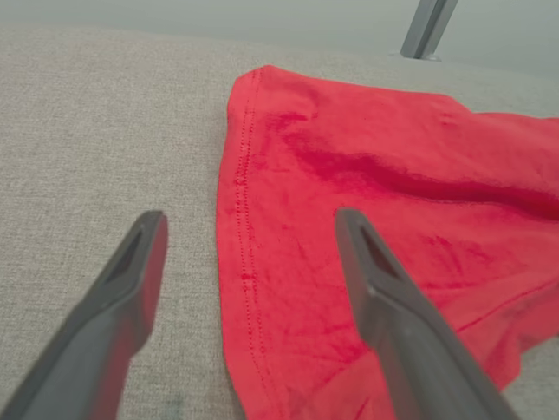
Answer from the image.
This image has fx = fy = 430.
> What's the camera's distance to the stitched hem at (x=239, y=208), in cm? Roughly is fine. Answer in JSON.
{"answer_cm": 23}
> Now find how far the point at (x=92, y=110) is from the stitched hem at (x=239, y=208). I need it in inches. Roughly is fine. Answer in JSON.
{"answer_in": 5}
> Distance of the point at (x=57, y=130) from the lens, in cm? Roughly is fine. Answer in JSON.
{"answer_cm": 26}
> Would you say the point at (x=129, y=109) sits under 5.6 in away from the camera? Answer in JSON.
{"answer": false}
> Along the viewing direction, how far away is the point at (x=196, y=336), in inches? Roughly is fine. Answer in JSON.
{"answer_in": 7}
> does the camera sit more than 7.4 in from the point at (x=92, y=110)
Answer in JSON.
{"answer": true}
